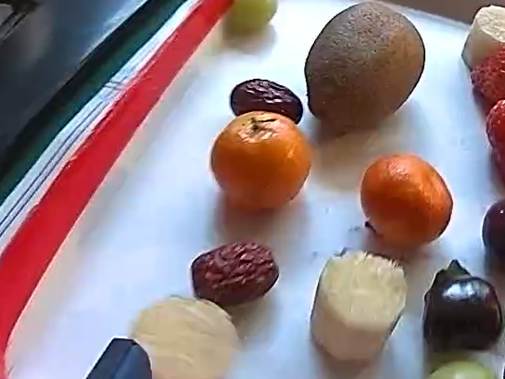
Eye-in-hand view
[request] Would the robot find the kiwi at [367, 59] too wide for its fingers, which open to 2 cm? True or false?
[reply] true
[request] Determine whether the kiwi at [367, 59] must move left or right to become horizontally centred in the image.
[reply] left
